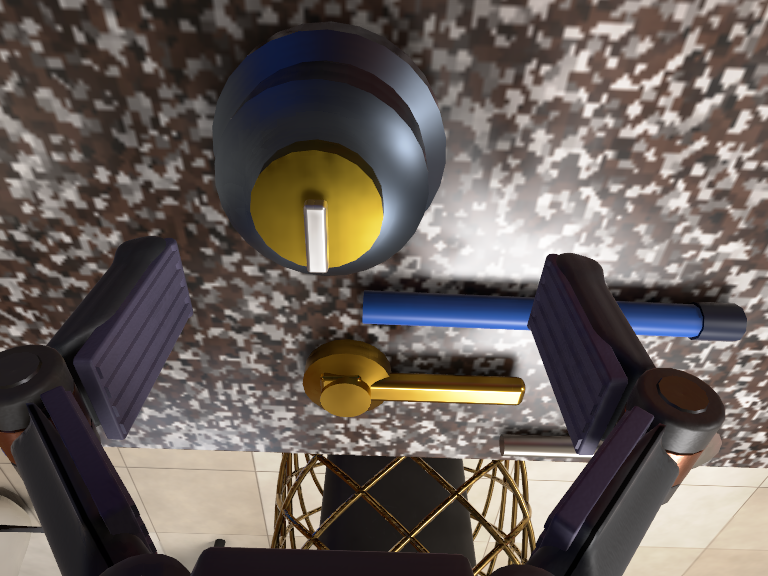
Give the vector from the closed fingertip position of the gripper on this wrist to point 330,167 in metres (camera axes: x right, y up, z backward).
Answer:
(-0.006, 0.025, 0.028)

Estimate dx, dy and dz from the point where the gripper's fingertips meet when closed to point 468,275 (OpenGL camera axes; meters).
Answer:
(0.036, 0.004, -0.047)

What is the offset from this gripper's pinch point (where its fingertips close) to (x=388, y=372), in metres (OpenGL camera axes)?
(0.008, -0.035, -0.068)

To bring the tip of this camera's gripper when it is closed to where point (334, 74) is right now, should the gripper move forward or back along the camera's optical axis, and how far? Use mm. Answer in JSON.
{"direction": "back", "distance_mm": 23}

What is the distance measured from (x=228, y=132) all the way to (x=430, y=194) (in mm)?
58

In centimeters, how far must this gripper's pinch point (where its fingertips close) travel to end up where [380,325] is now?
6.3

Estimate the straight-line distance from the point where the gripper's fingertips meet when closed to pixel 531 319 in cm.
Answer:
4.7

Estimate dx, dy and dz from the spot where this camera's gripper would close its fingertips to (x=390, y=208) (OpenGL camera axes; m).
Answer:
(0.007, 0.018, 0.015)

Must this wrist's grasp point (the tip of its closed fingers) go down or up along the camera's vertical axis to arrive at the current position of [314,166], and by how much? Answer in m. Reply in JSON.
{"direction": "up", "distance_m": 0.025}

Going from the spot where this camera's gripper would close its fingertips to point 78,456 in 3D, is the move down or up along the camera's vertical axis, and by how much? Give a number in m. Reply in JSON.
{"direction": "down", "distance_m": 0.027}

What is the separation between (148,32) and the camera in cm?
13.6

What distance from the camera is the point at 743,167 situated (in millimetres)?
157

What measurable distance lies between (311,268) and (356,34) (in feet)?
0.187

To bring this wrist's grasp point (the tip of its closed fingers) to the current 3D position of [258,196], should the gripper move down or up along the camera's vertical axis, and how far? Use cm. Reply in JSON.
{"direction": "up", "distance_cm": 1.9}

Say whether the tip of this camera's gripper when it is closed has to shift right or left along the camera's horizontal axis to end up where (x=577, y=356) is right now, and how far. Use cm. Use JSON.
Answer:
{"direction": "right", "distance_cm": 4.8}

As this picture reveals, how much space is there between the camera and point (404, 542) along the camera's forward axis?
0.639 m

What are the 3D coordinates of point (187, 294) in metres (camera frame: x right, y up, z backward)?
(-0.053, -0.002, -0.136)

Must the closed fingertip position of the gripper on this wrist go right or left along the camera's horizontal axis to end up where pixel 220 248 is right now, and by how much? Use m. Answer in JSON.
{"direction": "left", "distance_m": 0.051}

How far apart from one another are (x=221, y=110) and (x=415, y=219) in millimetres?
58

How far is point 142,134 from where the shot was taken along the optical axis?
0.153 meters
